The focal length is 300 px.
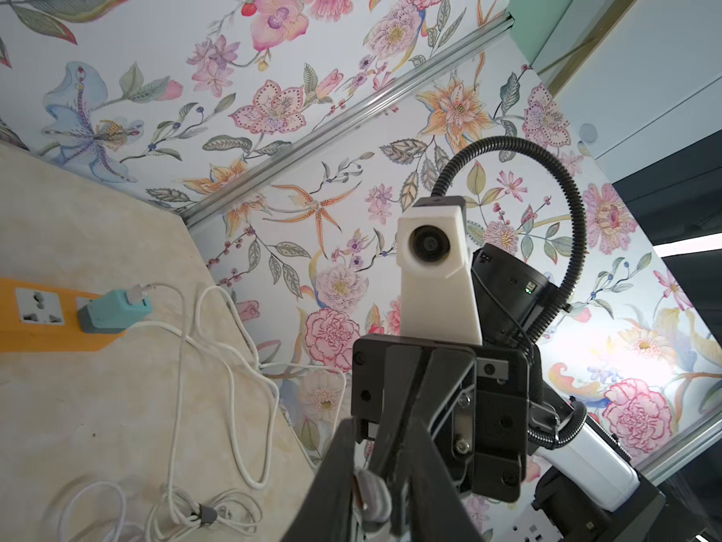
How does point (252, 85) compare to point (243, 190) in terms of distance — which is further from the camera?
point (243, 190)

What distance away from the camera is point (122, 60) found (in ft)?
1.359

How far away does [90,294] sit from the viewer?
0.351 metres

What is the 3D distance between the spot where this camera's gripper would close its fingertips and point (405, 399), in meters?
0.035

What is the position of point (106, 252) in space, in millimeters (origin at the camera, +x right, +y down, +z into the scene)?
(-355, -25, 454)

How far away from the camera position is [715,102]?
129.8 centimetres

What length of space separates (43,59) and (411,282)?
50.1 cm

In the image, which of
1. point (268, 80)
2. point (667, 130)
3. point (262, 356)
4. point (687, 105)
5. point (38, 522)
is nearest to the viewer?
point (38, 522)

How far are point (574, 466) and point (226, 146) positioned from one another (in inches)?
29.19

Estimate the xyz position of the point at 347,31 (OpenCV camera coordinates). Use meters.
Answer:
(-0.024, -0.417, 0.560)

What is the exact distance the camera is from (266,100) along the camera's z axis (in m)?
0.602

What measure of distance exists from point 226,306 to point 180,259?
0.130 meters

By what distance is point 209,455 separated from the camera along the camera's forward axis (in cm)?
42.3

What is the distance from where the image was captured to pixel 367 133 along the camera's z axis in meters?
0.792

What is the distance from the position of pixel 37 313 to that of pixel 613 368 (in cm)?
99.3

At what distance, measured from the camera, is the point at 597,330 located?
2.292ft

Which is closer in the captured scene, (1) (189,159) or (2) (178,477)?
(2) (178,477)

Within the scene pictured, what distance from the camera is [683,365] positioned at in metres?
0.673

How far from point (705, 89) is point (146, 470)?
7.627 ft

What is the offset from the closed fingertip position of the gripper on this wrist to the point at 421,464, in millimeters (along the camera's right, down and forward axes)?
(8, -4, -22)

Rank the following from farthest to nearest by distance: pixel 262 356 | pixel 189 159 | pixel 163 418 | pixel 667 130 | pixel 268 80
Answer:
pixel 667 130 → pixel 262 356 → pixel 189 159 → pixel 268 80 → pixel 163 418

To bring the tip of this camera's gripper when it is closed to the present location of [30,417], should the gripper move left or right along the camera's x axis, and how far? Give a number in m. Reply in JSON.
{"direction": "left", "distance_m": 0.280}

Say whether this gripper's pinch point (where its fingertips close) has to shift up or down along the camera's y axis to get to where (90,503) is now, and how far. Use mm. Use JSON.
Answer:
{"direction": "down", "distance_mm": 137}

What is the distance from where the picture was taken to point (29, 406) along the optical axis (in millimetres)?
279

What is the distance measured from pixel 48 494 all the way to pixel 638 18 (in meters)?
2.424

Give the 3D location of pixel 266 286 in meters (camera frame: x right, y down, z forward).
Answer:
(-0.231, 0.034, 0.774)

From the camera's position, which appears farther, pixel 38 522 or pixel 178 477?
pixel 178 477
